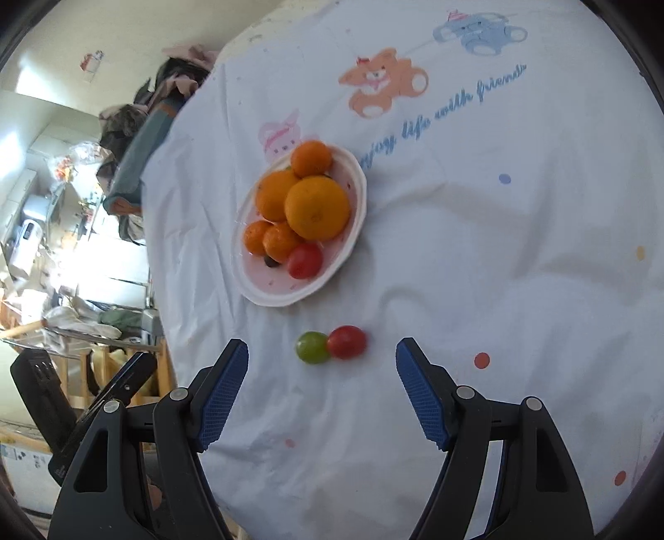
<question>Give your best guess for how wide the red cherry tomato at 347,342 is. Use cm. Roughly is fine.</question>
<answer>3 cm.</answer>
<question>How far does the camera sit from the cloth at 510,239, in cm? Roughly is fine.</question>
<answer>14 cm.</answer>
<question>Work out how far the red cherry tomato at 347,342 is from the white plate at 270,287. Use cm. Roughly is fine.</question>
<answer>12 cm.</answer>
